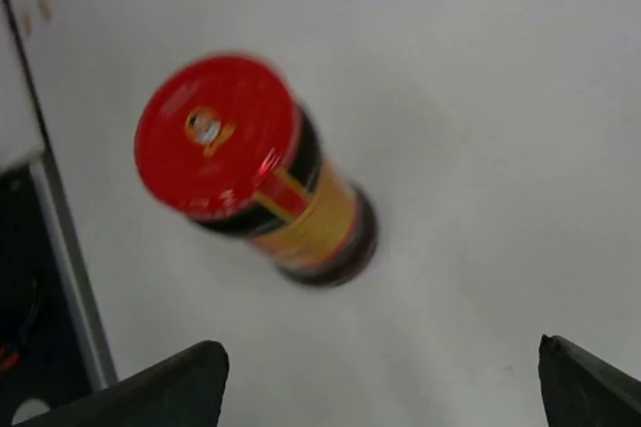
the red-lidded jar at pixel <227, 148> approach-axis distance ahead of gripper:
85 mm.
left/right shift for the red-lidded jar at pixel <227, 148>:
58 mm left.
